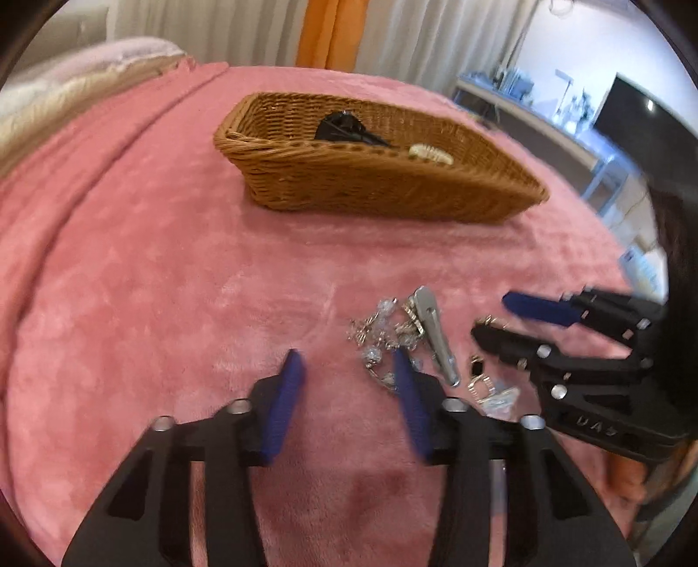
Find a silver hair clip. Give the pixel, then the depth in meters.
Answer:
(432, 334), 0.135 meters

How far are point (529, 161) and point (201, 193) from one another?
81.2 cm

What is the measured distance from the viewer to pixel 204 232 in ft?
0.511

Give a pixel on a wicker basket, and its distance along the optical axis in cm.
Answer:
[393, 192], 17.7 cm

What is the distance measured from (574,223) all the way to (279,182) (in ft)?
1.616

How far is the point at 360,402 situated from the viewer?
0.364 feet

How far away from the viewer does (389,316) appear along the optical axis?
0.143m

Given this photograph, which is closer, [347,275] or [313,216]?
[347,275]

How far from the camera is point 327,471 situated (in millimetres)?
89

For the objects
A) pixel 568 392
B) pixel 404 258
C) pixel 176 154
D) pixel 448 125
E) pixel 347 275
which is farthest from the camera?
pixel 448 125

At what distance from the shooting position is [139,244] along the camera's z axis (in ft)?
0.450

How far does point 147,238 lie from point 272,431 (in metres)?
0.154

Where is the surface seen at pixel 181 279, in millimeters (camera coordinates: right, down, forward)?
(-94, -6, 130)

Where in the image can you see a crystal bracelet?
(374,338)

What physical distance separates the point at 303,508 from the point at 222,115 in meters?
0.455

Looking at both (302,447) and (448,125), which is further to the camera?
(448,125)

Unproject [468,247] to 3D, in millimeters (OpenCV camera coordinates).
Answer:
(98, -35, 203)

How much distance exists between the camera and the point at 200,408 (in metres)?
0.093

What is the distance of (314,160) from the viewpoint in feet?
0.438

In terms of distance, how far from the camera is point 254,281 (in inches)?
5.54
